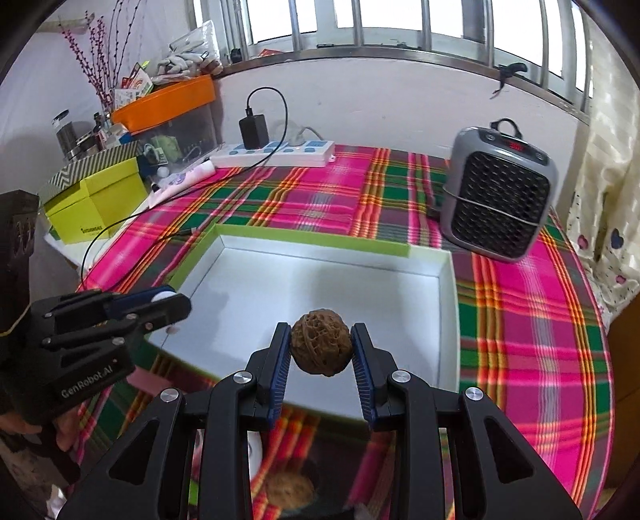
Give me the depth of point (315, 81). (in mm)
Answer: Estimated at 424 mm.
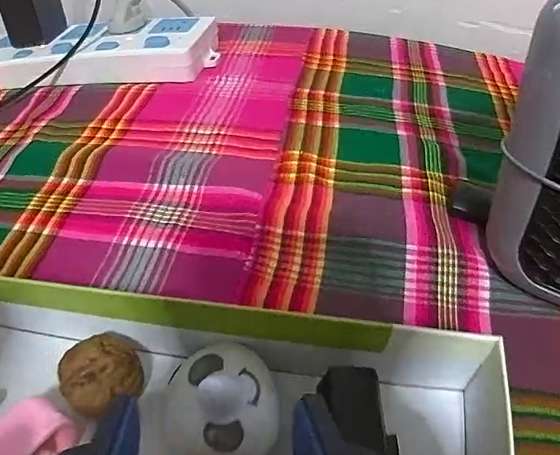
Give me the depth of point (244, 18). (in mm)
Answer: Estimated at 462 mm.
